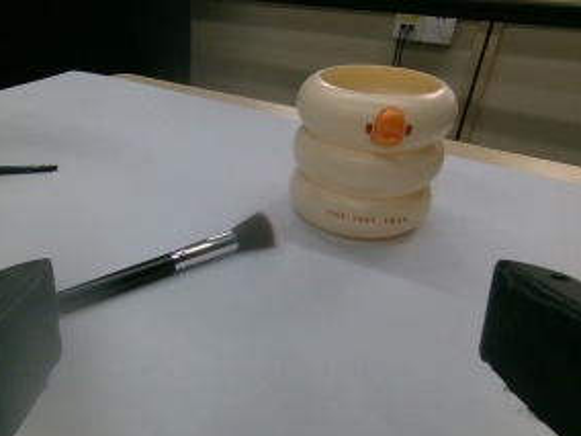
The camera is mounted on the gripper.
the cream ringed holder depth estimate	0.268 metres
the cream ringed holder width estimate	0.098 metres
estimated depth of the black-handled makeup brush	0.273 metres
